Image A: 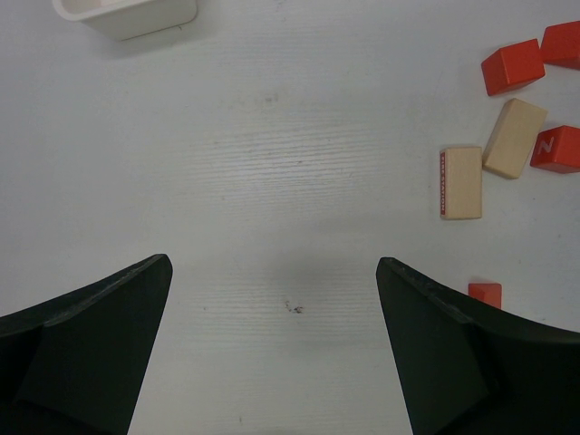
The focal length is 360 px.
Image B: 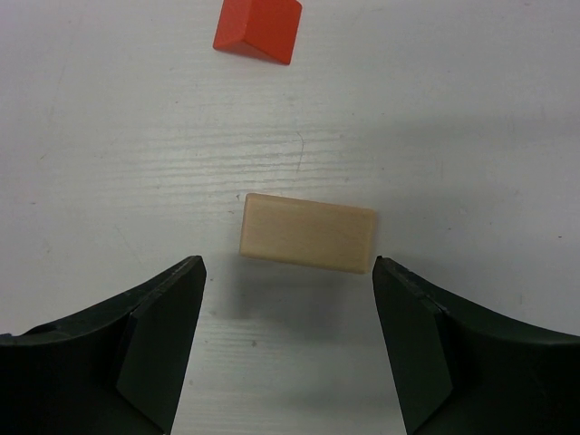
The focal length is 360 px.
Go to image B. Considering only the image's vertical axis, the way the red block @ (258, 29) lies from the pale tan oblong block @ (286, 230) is up.
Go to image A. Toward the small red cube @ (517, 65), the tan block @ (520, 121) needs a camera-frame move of 13 mm to the left, 38 mm up and 16 mm back.
